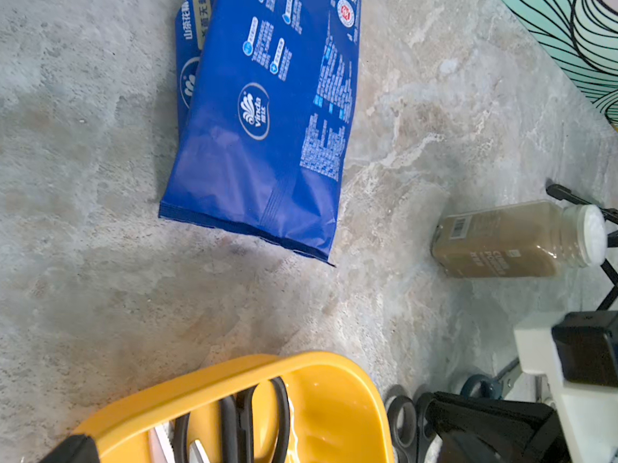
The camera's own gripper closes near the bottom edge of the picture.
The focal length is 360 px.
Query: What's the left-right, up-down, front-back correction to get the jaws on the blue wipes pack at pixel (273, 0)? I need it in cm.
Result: Right by 0.3 cm, up by 11.2 cm and forward by 16.9 cm
